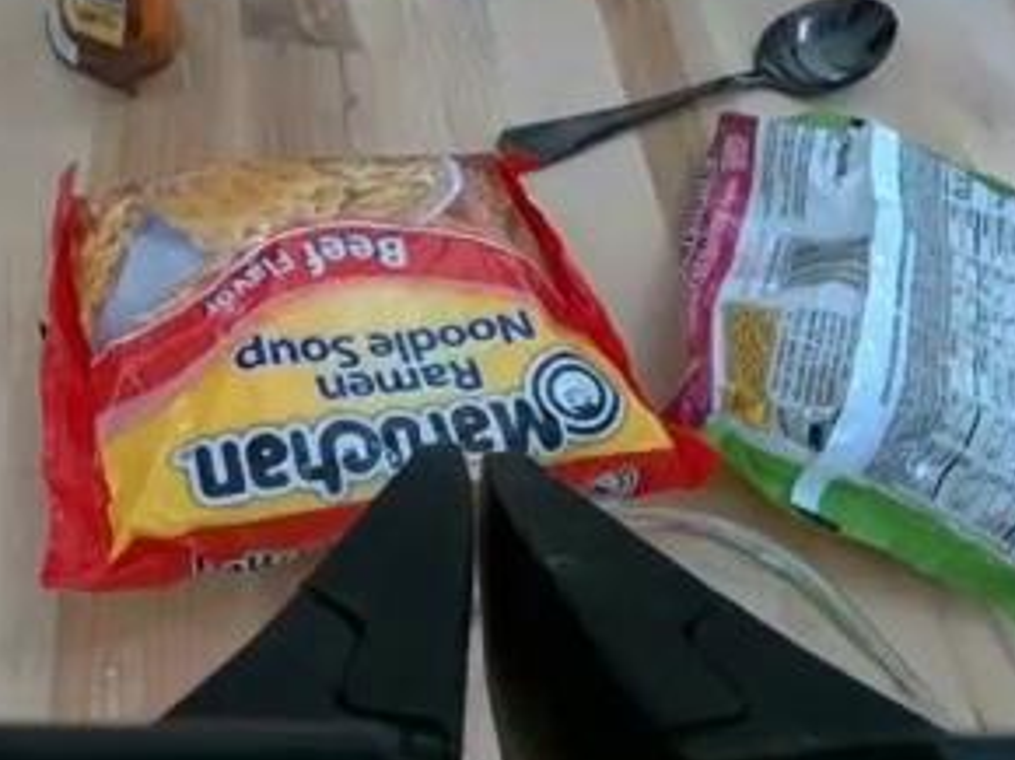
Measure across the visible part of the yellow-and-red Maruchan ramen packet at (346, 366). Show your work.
True size ≈ 13.6 cm
Edges: (43, 383), (623, 351)
Size in the image = sqrt((623 - 43)^2 + (383 - 351)^2) = 581 px
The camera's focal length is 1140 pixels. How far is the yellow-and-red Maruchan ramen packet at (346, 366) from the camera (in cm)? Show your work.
Distance from the camera = focal length * true size / size in the image = 1140 * 13.6 / 581 = 26.7 cm
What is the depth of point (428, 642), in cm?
6.7
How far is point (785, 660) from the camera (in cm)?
6.5
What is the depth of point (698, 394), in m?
0.279
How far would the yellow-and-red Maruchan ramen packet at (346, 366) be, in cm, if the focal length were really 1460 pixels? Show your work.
Distance from the camera = focal length * true size / size in the image = 1460 * 13.6 / 581 = 34.2 cm
